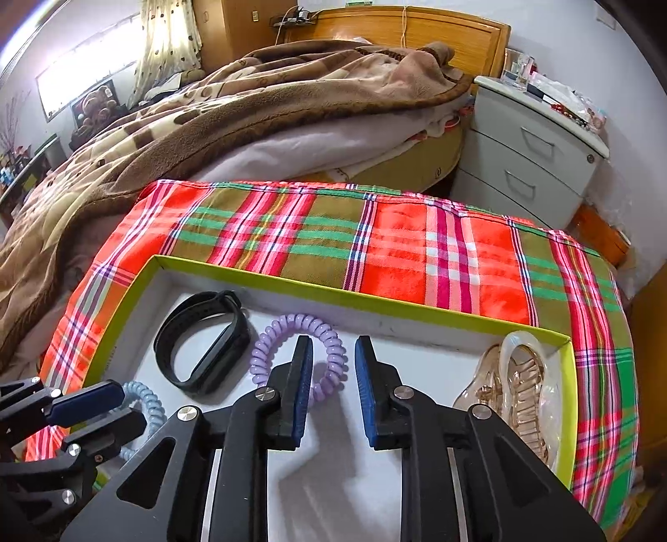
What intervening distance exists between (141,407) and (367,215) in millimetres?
214

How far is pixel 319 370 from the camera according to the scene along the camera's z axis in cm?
13.2

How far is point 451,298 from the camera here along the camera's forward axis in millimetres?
151

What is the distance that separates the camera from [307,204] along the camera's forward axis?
0.21m

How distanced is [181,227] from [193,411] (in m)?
0.18

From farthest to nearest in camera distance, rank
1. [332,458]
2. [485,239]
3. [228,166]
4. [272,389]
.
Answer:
1. [228,166]
2. [485,239]
3. [332,458]
4. [272,389]

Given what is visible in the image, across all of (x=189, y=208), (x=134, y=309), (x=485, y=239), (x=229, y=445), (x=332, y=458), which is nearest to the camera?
(x=229, y=445)

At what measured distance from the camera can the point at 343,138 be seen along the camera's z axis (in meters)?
0.39

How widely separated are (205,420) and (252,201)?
0.19 m

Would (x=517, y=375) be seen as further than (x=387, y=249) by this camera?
No

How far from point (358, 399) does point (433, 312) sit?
0.06 meters

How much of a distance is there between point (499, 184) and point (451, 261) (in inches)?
24.79

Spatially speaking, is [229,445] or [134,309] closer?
[229,445]

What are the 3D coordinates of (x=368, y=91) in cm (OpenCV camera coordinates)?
(7.4, -38.0, 41.1)

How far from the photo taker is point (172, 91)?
1.29 m

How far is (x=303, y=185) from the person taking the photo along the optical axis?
8.93 inches

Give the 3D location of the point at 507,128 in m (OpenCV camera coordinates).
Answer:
(0.456, -0.395, 0.463)

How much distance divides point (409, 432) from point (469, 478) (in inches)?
0.99

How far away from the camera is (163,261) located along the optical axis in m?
0.15

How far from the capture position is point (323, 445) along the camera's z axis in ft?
0.35

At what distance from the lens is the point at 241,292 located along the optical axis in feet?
0.47

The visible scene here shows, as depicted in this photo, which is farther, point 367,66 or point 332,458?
point 367,66

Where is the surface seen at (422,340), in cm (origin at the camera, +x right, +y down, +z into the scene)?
(5.0, 3.3, 13.4)
